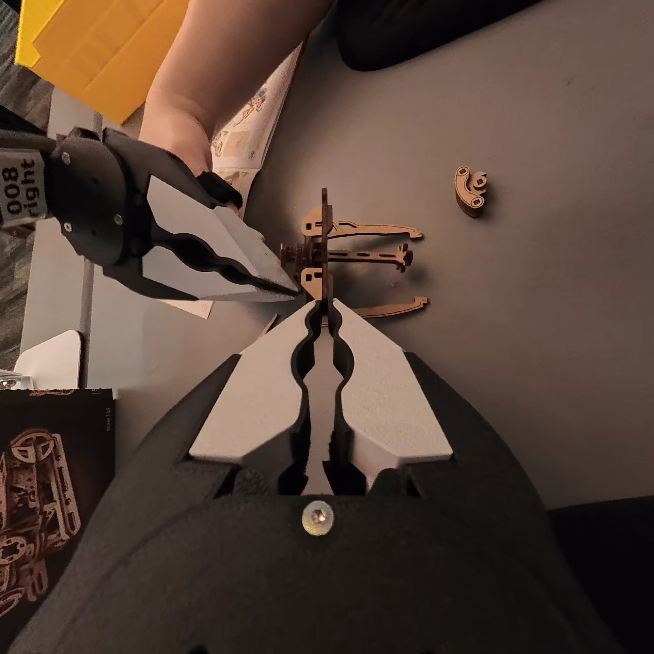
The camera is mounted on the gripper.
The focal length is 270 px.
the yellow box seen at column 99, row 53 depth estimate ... 0.319m
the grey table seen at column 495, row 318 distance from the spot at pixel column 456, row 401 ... 0.108m
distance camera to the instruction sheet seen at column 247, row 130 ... 0.277m
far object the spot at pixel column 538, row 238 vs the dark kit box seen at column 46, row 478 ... the dark kit box seen at column 46, row 478
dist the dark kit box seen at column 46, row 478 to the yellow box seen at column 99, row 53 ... 0.454m
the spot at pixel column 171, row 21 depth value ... 0.313m
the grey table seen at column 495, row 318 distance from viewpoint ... 0.161m
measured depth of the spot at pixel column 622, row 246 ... 0.143m
